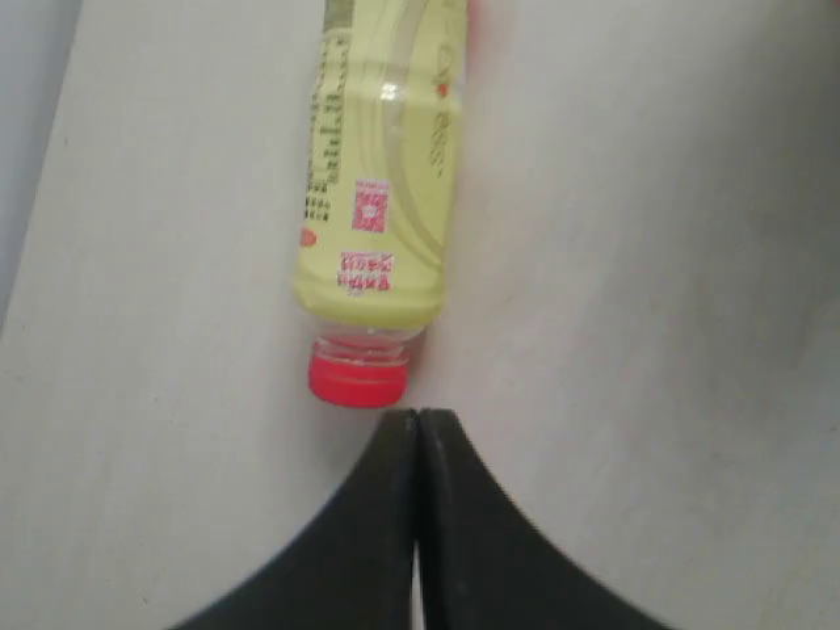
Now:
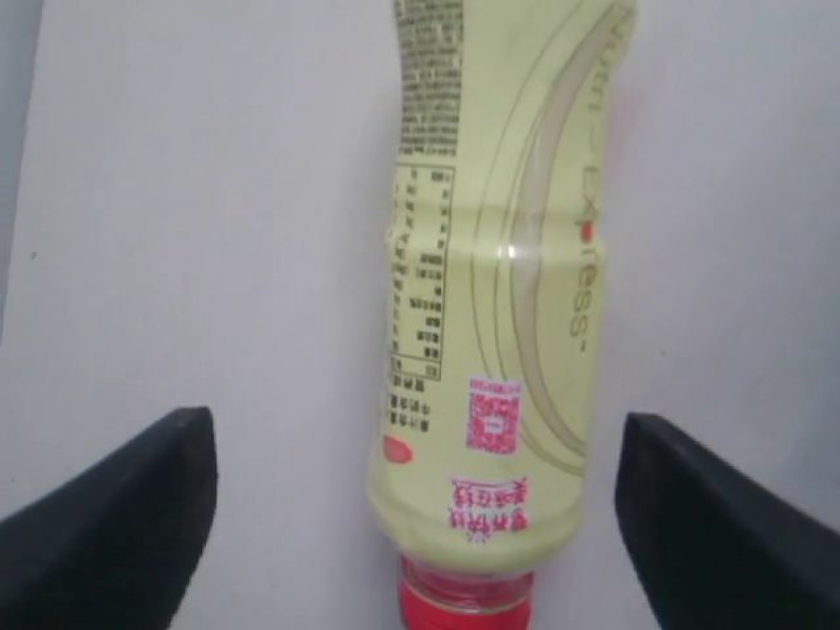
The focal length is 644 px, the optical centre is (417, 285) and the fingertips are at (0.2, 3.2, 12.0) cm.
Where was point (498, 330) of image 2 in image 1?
[374, 146]
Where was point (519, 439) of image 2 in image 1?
[387, 223]
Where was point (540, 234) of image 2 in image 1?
[404, 82]
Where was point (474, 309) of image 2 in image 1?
[359, 131]
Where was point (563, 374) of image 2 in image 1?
[423, 189]
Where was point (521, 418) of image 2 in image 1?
[389, 209]
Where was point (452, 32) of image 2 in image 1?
out of view
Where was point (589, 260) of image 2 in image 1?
[444, 110]
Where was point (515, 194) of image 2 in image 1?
[387, 53]
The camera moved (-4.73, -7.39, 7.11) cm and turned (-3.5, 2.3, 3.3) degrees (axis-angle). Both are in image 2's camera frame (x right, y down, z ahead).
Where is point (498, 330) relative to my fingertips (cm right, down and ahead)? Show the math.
Same point in image 1: (374, 146)
Lens distortion: small
Corrected for the turn = (374, 146) rotated by (3.5, -2.3, -3.3) degrees = (338, 107)
Shift in y = 107 - 330 = -223 px
Pixels from centre = 107 - 285 = -178 px
Depth = (focal length × move down - pixels from centre × move ahead) / shift = (644 × (-7.39) - (-178) × 7.11) / (-223) = (-4759.16 - (-1265.58)) / (-223) = -3493.58 / (-223) = 15.7 cm
Right of the camera = (x - centre x) × depth / focal length = (498 - 417) × 15.7 / 644 = 2.0 cm
Down from the camera = (y - centre y) × depth / focal length = (330 - 285) × 15.7 / 644 = 1.1 cm
From the fingertips = (right, down, depth) - fingertips = (2.0, 1.1, 15.7) - (0.2, 3.2, 12.0) = (1.8, -2.1, 3.7) cm
Between the fingers? no
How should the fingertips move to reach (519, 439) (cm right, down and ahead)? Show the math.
Same point in image 1: (387, 223)
Lens distortion: small
Corrected for the turn = (387, 223) rotated by (3.5, -2.3, -3.3) degrees = (356, 185)
Shift in y = 185 - 439 = -254 px
Pixels from centre = 185 - 285 = -100 px
Depth = (focal length × move down - pixels from centre × move ahead) / shift = (644 × (-7.39) - (-100) × 7.11) / (-254) = (-4759.16 - (-711)) / (-254) = -4048.16 / (-254) = 15.9 cm
Right of the camera = (x - centre x) × depth / focal length = (519 - 417) × 15.9 / 644 = 2.5 cm
Down from the camera = (y - centre y) × depth / focal length = (439 - 285) × 15.9 / 644 = 3.8 cm
From the fingertips = (right, down, depth) - fingertips = (2.5, 3.8, 15.9) - (0.2, 3.2, 12.0) = (2.3, 0.6, 3.9) cm
Between the fingers? no
